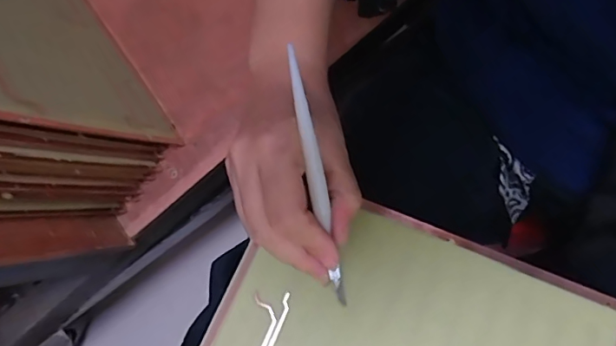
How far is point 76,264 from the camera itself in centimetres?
47.8

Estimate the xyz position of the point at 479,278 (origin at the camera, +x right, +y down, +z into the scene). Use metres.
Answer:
(0.105, 0.065, 0.295)

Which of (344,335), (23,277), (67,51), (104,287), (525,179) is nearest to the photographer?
(344,335)

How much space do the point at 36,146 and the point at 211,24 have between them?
0.259 metres

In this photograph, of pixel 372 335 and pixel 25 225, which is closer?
pixel 372 335

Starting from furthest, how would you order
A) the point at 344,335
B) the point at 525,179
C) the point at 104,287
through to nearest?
the point at 104,287, the point at 525,179, the point at 344,335

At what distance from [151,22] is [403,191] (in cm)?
36.9

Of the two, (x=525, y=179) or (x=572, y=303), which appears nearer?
(x=572, y=303)

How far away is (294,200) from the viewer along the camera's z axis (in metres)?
0.248

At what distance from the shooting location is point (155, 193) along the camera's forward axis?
527 mm

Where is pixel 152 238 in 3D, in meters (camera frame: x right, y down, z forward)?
(-0.180, 0.076, 0.560)

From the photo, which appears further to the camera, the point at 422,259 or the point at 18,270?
the point at 18,270

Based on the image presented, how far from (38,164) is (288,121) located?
0.254 meters

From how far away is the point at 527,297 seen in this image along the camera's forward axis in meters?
0.290

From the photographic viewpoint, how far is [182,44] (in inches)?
22.47

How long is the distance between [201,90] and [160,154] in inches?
3.40

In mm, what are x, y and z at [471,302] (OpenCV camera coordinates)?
(99, 78, 290)

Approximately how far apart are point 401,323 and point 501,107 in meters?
0.199

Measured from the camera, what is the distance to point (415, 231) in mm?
302

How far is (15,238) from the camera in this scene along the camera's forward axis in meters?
0.407

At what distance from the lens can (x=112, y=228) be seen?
0.513 metres

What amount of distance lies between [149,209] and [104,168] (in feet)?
0.254

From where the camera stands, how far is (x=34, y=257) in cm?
41.3
